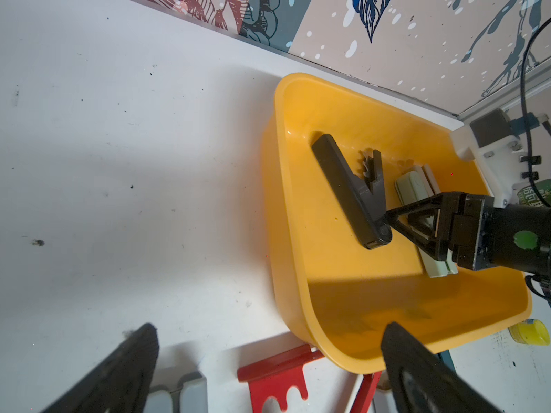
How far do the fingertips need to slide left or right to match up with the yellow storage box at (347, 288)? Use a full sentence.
Relative to the jaws, the side-to-side position of the yellow storage box at (347, 288) is 8.5 cm to the right.
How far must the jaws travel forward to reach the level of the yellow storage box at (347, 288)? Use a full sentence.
Looking down the gripper's axis, the fingertips are behind the yellow storage box at (347, 288) by 12.2 cm.
